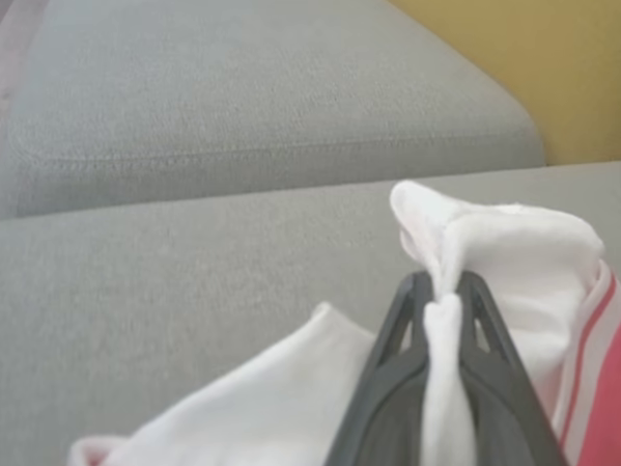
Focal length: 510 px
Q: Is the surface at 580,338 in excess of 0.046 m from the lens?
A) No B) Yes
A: B)
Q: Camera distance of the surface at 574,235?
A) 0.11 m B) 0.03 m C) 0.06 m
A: A)
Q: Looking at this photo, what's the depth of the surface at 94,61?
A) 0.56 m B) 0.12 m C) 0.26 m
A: A)
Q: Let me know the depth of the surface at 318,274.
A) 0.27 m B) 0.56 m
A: A)
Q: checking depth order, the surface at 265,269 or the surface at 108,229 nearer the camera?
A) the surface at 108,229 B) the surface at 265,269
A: B)
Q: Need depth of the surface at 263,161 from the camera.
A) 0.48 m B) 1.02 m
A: A)
